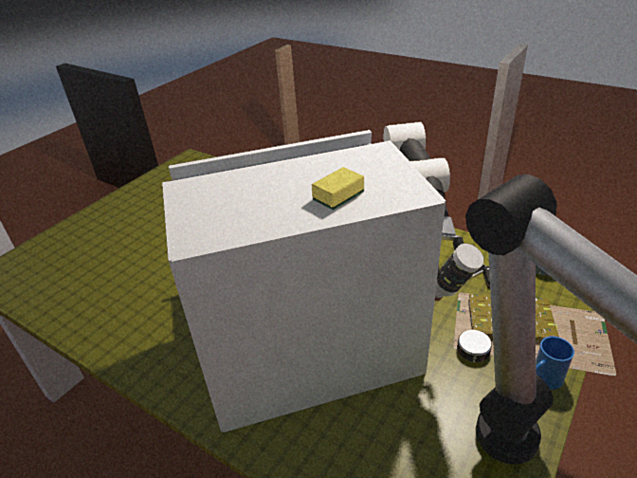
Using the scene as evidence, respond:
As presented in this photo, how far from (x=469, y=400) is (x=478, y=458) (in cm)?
14.5

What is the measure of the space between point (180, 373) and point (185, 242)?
1.796ft

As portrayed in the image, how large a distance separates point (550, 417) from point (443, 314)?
0.382 metres

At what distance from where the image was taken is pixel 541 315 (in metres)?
1.368

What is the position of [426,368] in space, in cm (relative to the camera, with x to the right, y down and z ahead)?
(26.9, 32.3, 125.7)

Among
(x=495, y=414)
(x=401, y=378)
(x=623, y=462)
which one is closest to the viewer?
(x=495, y=414)

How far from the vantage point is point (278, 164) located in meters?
1.112

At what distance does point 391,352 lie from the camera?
1.175 metres

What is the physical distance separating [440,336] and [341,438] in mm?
401

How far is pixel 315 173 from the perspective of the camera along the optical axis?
3.521 ft

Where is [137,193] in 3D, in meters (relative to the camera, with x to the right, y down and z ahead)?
(-0.729, -0.186, 2.054)

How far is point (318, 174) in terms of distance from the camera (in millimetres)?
1066

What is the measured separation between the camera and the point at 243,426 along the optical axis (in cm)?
117.6

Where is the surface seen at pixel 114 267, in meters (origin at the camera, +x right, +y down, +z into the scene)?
(-0.673, 0.095, 1.676)

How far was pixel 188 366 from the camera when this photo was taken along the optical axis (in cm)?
132.9

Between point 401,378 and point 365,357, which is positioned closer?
point 365,357

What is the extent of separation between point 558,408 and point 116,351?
1.135 meters

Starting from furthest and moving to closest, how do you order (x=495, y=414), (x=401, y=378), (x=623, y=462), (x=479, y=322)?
(x=623, y=462), (x=479, y=322), (x=401, y=378), (x=495, y=414)

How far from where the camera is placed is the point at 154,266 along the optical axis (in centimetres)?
167.2

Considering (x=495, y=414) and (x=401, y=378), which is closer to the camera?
(x=495, y=414)

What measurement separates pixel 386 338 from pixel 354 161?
402 millimetres

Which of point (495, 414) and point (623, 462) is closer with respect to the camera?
point (495, 414)

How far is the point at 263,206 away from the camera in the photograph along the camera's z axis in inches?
38.64
